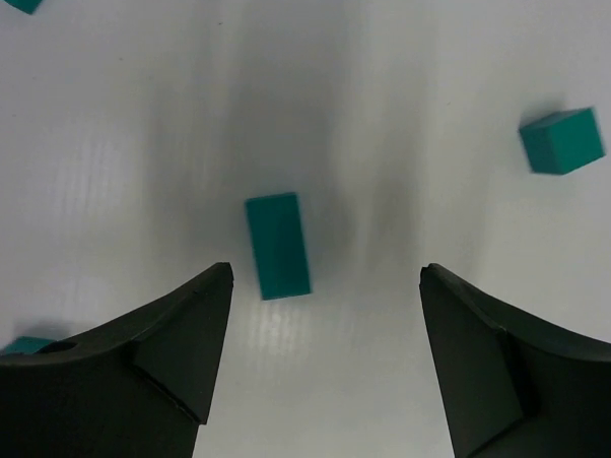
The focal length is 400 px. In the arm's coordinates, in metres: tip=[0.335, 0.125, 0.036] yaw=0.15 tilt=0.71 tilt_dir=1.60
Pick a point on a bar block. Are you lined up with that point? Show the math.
Bar block: pixel (278, 245)
Going straight down, the gripper lands at: (315, 246)
Gap right in the picture ≈ -0.019 m
Gap up in the picture ≈ 0.004 m
Picture right, in the arm's axes = (cos(yaw), sin(yaw)) = (cos(0.15), sin(0.15)) = (0.989, 0.149)
Picture up, in the arm's axes = (-sin(yaw), cos(yaw)) = (-0.149, 0.989)
Move = gap right · picture right + gap up · picture up = -0.019 · (0.989, 0.149) + 0.004 · (-0.149, 0.989) = (-0.019, 0.001) m
Goal = tip + move = (0.335, 0.125) + (-0.019, 0.001) = (0.316, 0.126) m
Distance to move = √((-0.019)² + 0.001²) = 0.019 m
Lined up (within 0.02 m)? 0.019 < 0.02, so yes
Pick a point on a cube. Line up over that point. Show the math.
Cube: pixel (562, 139)
Going straight down, the gripper lands at: (315, 246)
Gap right in the picture ≈ 0.115 m
Gap up in the picture ≈ 0.052 m
Picture right, in the arm's axes = (cos(yaw), sin(yaw)) = (cos(0.15), sin(0.15)) = (0.989, 0.149)
Picture up, in the arm's axes = (-sin(yaw), cos(yaw)) = (-0.149, 0.989)
Move = gap right · picture right + gap up · picture up = 0.115 · (0.989, 0.149) + 0.052 · (-0.149, 0.989) = (0.106, 0.069) m
Goal = tip + move = (0.335, 0.125) + (0.106, 0.069) = (0.441, 0.194) m
Distance to move = √(0.106² + 0.069²) = 0.126 m
Lined up to begin with (within 0.02 m)? 0.126 ≥ 0.02, so no
